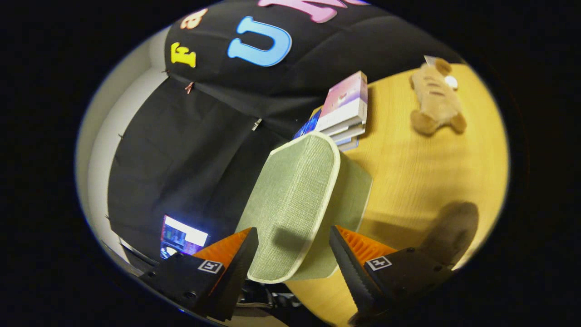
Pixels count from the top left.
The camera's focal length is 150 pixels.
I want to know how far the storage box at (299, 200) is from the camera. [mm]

181

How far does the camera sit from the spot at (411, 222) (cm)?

16.6

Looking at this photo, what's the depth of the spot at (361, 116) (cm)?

26.7

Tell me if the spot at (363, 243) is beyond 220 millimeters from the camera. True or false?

False.

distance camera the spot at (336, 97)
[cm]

39.2

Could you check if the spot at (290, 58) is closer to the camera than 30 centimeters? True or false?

False.

